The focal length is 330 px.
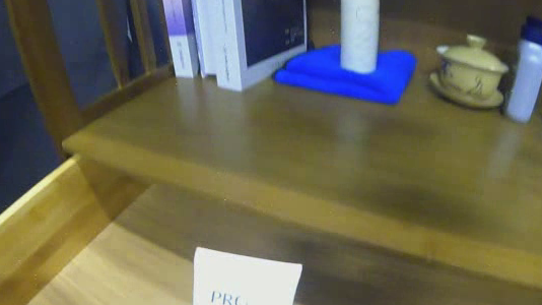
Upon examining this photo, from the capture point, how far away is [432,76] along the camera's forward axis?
1.164ft

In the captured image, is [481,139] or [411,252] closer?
[411,252]

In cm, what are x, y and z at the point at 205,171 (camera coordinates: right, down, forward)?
(-4.7, 1.5, 23.4)

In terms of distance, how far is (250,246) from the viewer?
31.2 centimetres

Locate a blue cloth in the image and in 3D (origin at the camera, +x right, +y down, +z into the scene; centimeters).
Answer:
[316, 76], at (5.1, -9.7, 36.0)

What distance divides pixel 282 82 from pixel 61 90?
0.775 feet

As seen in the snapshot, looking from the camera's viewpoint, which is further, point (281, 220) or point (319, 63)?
point (319, 63)

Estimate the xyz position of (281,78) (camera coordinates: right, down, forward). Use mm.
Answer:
(13, -97, 372)

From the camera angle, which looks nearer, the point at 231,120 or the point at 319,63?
the point at 231,120

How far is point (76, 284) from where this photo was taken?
25.7cm

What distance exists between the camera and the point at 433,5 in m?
0.377

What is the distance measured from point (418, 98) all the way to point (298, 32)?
7.37 inches

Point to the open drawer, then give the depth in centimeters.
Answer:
(103,267), 27.8 centimeters

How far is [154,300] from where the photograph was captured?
0.250 metres

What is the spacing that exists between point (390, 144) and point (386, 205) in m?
0.081

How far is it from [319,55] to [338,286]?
1.011ft

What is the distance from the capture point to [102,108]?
322 millimetres

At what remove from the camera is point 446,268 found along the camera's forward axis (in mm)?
159

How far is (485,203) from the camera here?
194 millimetres

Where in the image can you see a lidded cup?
(470, 71)

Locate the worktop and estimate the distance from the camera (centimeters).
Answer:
(387, 186), 21.4 centimeters

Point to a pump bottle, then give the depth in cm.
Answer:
(359,8), 33.5 cm
